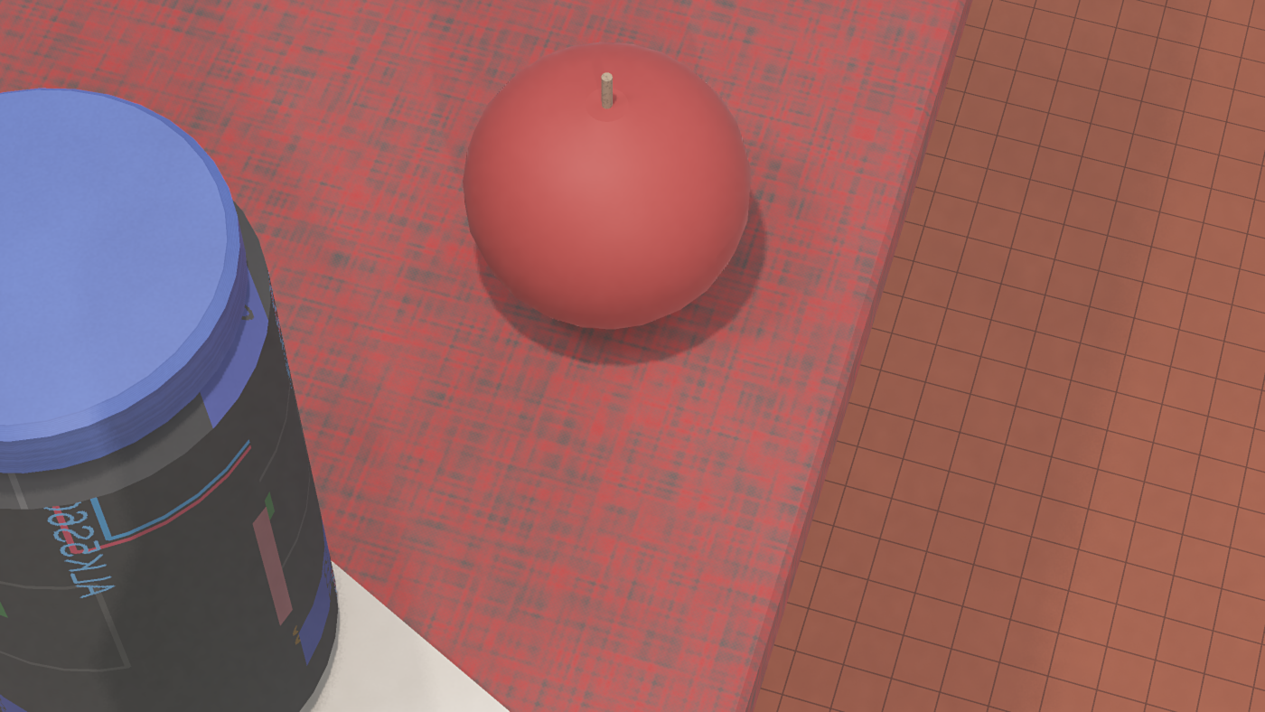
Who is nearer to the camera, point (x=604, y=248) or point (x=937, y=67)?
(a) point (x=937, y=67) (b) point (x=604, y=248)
b
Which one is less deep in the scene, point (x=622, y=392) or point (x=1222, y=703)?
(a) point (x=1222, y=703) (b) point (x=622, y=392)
b
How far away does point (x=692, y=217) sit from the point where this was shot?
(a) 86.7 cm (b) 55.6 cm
b
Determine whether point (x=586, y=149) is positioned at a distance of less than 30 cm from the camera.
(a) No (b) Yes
a
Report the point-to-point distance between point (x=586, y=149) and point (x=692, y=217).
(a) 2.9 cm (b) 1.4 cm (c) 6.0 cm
a
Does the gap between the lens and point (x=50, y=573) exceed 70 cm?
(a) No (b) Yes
a
